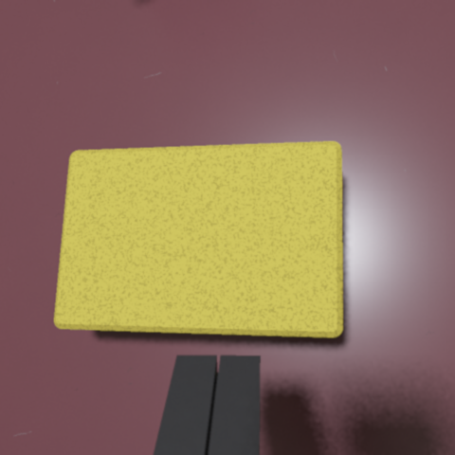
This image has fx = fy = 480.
| the spot at pixel (157, 219) vert. offset from the gripper's centerline, wrist cam (cm; use signs: + is down) | -0.5 |
| the sponge forward distance from tips along the gripper's pointing direction (cm) | 7.1 |
| forward gap from fingertips along the gripper's pointing direction to the spot at pixel (157, 219) (cm) | 7.9 |
| the sponge lateral displacement from the gripper axis (cm; count right as positive) | -1.2 |
| the spot at pixel (68, 353) horizontal side vs hand | left |
| the spot at pixel (40, 363) axial distance ahead of gripper (cm) | 8.1 |
